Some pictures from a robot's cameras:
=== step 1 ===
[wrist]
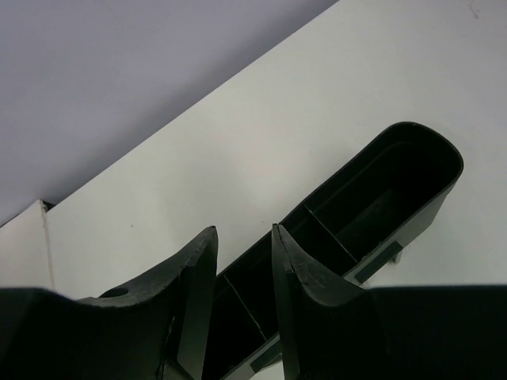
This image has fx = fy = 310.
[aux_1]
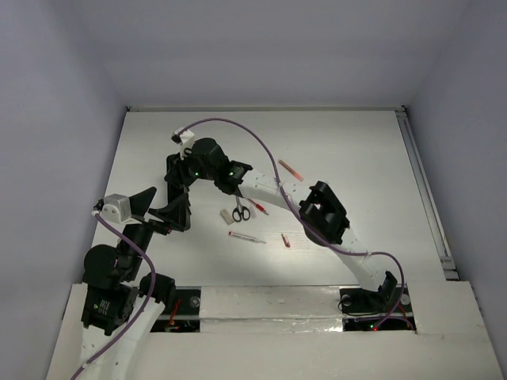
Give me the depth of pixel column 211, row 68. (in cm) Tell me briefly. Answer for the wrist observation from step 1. 40 centimeters, roughly.
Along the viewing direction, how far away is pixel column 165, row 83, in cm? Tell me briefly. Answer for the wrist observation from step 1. 39 centimeters or so.
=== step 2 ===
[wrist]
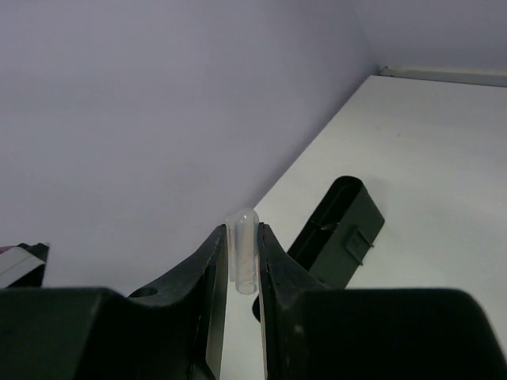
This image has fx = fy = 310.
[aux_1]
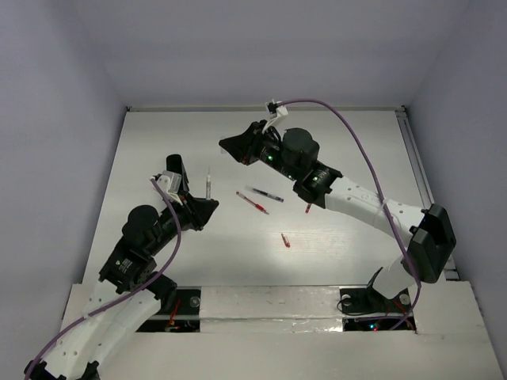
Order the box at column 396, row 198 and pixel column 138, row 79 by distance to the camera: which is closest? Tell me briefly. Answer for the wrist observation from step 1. Looks like the box at column 396, row 198.
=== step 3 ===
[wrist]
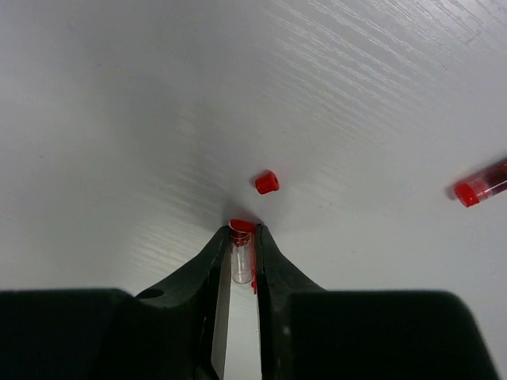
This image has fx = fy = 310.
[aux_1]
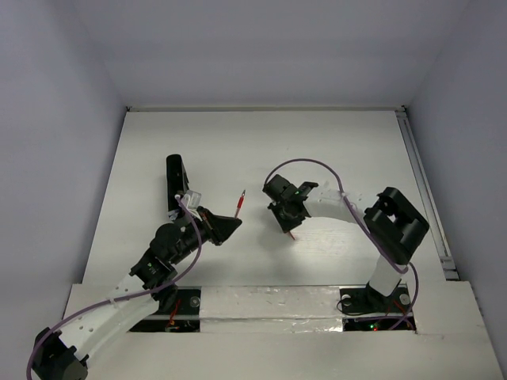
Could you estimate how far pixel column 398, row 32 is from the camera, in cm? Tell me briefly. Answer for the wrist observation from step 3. Roughly 11 centimeters.
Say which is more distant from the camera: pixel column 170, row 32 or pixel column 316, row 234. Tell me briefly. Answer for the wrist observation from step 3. My answer is pixel column 316, row 234.
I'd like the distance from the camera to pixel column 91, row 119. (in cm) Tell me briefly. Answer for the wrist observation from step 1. The camera is 39 centimeters from pixel column 91, row 119.
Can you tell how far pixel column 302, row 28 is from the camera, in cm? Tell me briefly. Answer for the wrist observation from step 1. Close to 39 centimeters.
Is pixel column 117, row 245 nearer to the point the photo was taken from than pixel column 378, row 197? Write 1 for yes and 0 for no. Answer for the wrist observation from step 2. 0
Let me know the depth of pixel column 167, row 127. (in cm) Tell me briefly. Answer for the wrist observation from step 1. The camera is 41 centimeters from pixel column 167, row 127.
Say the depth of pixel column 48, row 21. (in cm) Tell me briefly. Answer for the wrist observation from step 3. Approximately 11 centimeters.
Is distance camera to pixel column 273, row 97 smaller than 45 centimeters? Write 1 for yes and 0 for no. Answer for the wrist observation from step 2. 0
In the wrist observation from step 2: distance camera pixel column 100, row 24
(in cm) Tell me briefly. Roughly 47 centimeters.
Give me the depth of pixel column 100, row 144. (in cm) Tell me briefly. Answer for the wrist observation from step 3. Roughly 13 centimeters from the viewpoint.
